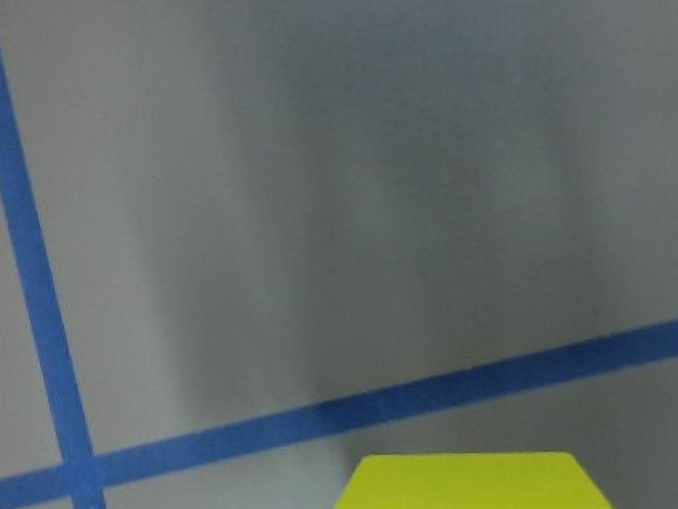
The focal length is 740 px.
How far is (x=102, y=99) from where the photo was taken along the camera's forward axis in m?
0.227

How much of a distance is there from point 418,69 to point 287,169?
0.047m

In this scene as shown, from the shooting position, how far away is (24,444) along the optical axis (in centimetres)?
22.4

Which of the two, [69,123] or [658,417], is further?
[69,123]

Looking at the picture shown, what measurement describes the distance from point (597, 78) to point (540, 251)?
0.166 ft

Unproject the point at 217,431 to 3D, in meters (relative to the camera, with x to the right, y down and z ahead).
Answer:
(-0.035, 0.051, 0.215)

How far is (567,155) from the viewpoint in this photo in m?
0.204

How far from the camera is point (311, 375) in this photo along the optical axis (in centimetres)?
21.2

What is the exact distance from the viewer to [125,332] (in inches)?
8.71

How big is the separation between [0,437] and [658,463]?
0.190m

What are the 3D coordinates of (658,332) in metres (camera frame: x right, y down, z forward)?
(0.088, 0.021, 0.197)

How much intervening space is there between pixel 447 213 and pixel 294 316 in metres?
0.053

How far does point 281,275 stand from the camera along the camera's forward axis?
8.47 inches

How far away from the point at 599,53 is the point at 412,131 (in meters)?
0.056

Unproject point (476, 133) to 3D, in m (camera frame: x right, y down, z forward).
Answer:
(0.039, -0.034, 0.209)

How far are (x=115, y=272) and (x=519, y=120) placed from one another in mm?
124

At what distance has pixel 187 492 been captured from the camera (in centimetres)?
21.6

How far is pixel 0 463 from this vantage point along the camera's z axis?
22.5 centimetres

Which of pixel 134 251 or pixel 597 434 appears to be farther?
pixel 134 251

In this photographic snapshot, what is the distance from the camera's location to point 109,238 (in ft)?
0.734
